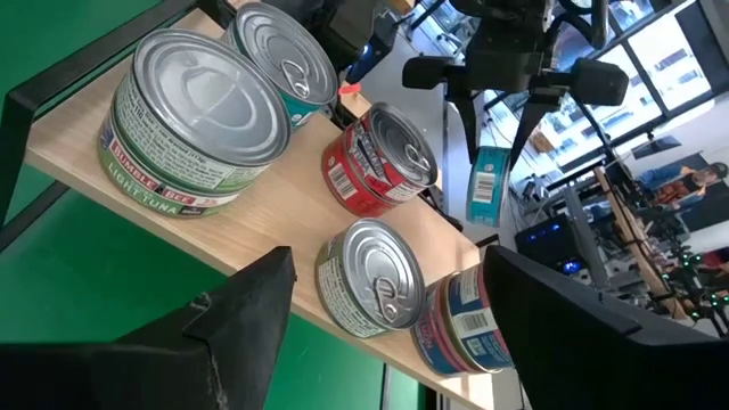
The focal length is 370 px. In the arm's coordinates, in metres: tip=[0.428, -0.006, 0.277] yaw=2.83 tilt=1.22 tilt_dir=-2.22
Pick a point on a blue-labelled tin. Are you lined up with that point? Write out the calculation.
Blue-labelled tin: pixel (461, 325)
Where the gripper would land if lowered vertically: below the picture
Offset right in the picture ~ 0.164 m
Offset up in the picture ~ 0.056 m
Picture right, in the arm's axes = (cos(yaw), sin(yaw)) = (cos(2.83), sin(2.83)) = (-0.952, 0.307)
Picture up, in the arm's axes = (-sin(yaw), cos(yaw)) = (-0.307, -0.952)
Move = offset right * picture right + offset up * picture up = 0.164 * (-0.952, 0.307) + 0.056 * (-0.307, -0.952) = (-0.173, -0.003) m
Target = tip + move = (0.428, -0.006) + (-0.173, -0.003) = (0.255, -0.009) m
Length of the move = sqrt((-0.173)**2 + (-0.003)**2) = 0.173 m
Lined up (within 0.02 m)? 0.173 >= 0.02, so no
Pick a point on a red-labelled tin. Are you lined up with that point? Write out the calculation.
Red-labelled tin: pixel (382, 161)
Where the gripper would land if lowered vertically: below the picture
Offset right in the picture ~ 0.072 m
Offset up in the picture ~ 0.159 m
Picture right, in the arm's axes = (cos(yaw), sin(yaw)) = (cos(2.83), sin(2.83)) = (-0.952, 0.307)
Picture up, in the arm's axes = (-sin(yaw), cos(yaw)) = (-0.307, -0.952)
Move = offset right * picture right + offset up * picture up = 0.072 * (-0.952, 0.307) + 0.159 * (-0.307, -0.952) = (-0.117, -0.129) m
Target = tip + move = (0.428, -0.006) + (-0.117, -0.129) = (0.311, -0.135) m
Length of the move = sqrt((-0.117)**2 + (-0.129)**2) = 0.174 m
Lined up (within 0.02 m)? 0.174 >= 0.02, so no
